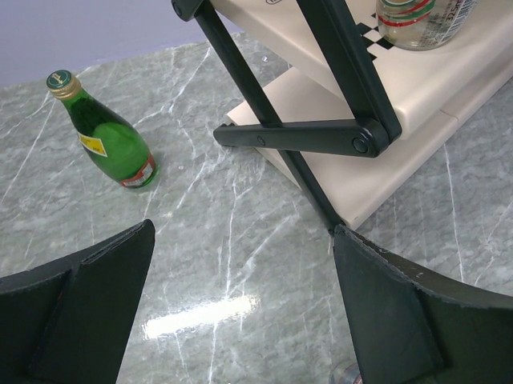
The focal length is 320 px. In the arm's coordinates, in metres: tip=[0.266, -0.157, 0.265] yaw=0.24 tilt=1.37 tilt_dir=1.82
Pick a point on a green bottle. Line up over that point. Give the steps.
Green bottle: pixel (111, 142)
Where the gripper would land: (260, 309)
Error right in the picture ≈ -0.174 m
Error up in the picture ≈ 0.172 m
Picture right, in the arm's axes = (cos(yaw), sin(yaw)) = (cos(0.24), sin(0.24)) = (0.971, 0.238)
Picture up, in the arm's axes = (-sin(yaw), cos(yaw)) = (-0.238, 0.971)
Move = error right · picture right + error up · picture up = -0.174 · (0.971, 0.238) + 0.172 · (-0.238, 0.971) = (-0.210, 0.126) m
New position = tip + move = (0.266, -0.157) + (-0.210, 0.126) = (0.056, -0.031) m
Length of the move = √((-0.210)² + 0.126²) = 0.245 m
Already lined up (within 0.02 m)? 0.245 ≥ 0.02, so no
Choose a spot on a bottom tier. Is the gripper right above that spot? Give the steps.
Bottom tier: pixel (357, 184)
Where the gripper would land: (260, 309)
Error right in the picture ≈ 0.126 m
Error up in the picture ≈ 0.149 m
Picture right, in the arm's axes = (cos(yaw), sin(yaw)) = (cos(0.24), sin(0.24)) = (0.971, 0.238)
Picture up, in the arm's axes = (-sin(yaw), cos(yaw)) = (-0.238, 0.971)
Move = error right · picture right + error up · picture up = 0.126 · (0.971, 0.238) + 0.149 · (-0.238, 0.971) = (0.087, 0.175) m
New position = tip + move = (0.266, -0.157) + (0.087, 0.175) = (0.353, 0.018) m
Length of the move = √(0.087² + 0.175²) = 0.195 m
Lined up (within 0.02 m)? 0.195 ≥ 0.02, so no
